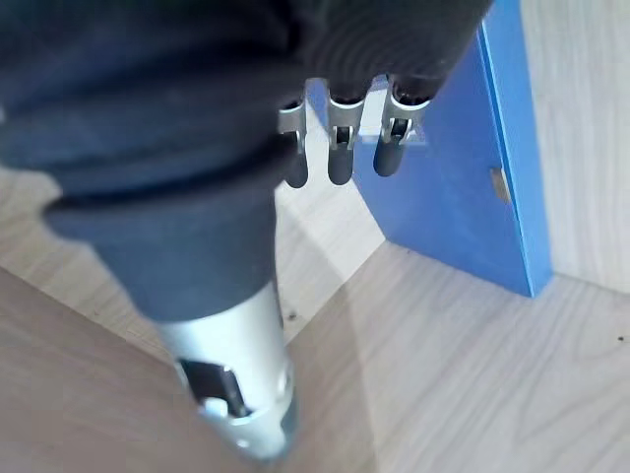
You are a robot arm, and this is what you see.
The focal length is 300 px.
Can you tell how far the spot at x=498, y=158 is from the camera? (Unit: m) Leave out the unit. 0.215
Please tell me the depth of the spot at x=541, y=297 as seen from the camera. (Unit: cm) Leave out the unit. 30.6
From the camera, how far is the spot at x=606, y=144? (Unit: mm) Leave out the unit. 183
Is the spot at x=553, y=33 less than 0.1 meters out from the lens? No.
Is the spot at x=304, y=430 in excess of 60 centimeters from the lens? No.
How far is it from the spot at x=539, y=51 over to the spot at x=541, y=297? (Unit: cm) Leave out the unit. 23.7
